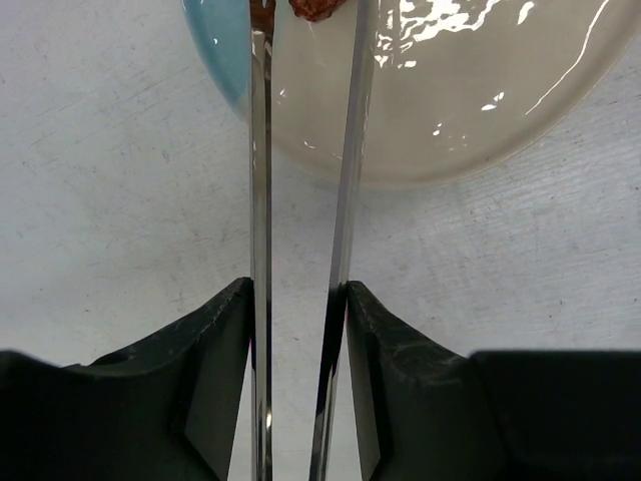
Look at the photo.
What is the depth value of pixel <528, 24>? Roughly 16.8 centimeters
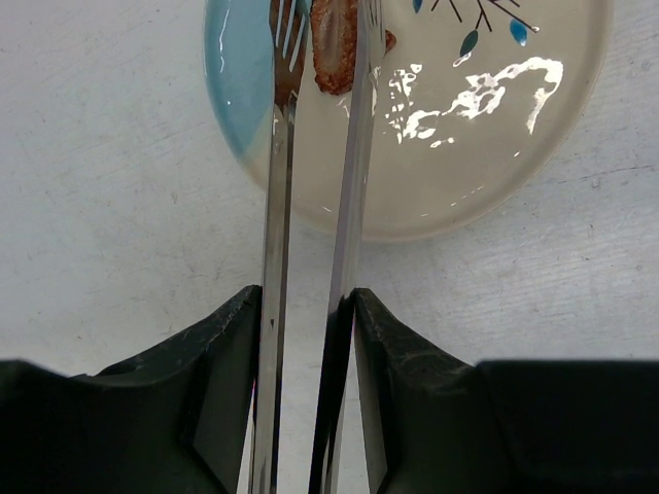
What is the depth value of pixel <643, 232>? Roughly 20.3 centimeters
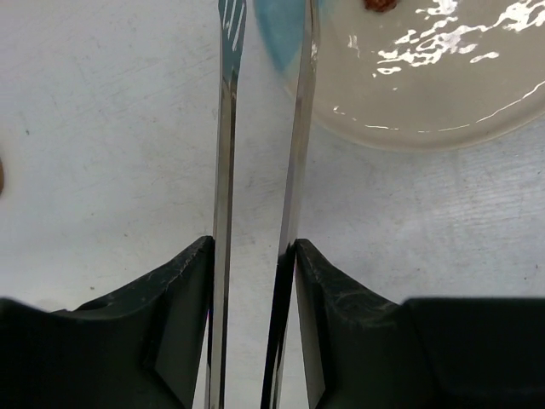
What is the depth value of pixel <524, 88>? Roughly 18.5 centimeters
